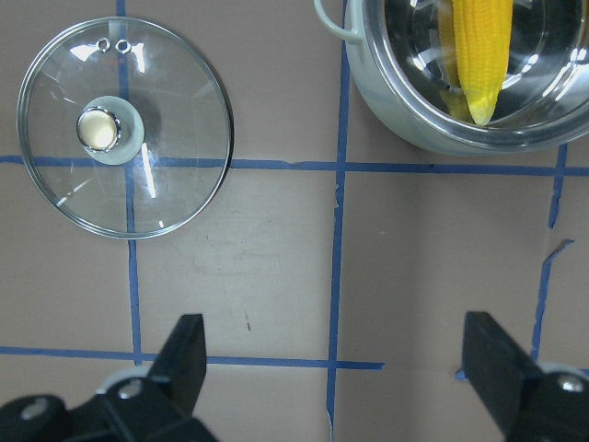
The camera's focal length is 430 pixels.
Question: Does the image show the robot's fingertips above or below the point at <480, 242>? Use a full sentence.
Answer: The robot's fingertips appear below the point at <480, 242> in the image.

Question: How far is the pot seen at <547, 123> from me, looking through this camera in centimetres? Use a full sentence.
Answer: The pot seen at <547, 123> is at a depth of 34.5 centimeters.

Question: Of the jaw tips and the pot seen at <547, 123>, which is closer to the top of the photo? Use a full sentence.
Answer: The pot seen at <547, 123> is nearer the top of the photo than the jaw tips.

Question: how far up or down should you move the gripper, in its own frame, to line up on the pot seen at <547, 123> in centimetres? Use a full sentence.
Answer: The up/down move of the end effector in its own frame that lines it up with the pot seen at <547, 123> is 7.5 centimeters up.

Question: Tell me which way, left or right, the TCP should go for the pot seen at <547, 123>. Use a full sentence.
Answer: In this image, the pot seen at <547, 123> sits on the gripper's right.

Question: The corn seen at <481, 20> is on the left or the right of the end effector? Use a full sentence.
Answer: To line up with the corn seen at <481, 20>, the gripper must shift right.

